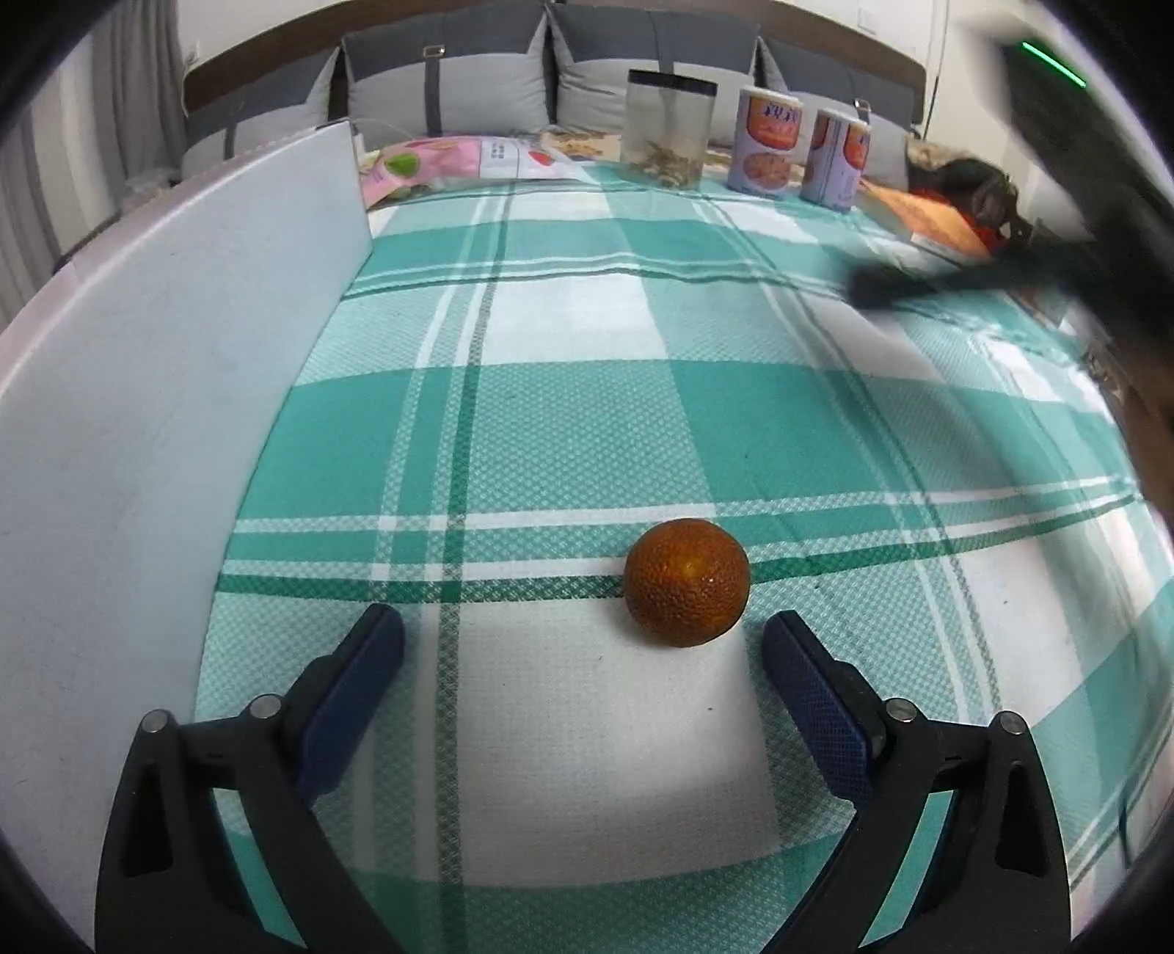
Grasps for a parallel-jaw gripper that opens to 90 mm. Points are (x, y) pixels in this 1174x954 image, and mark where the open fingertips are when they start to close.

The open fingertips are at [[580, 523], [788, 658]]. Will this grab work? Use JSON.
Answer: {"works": true}

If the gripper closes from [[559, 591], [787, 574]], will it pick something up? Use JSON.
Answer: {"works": true}

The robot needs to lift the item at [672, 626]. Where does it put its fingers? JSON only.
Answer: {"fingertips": [[591, 544], [773, 638]]}

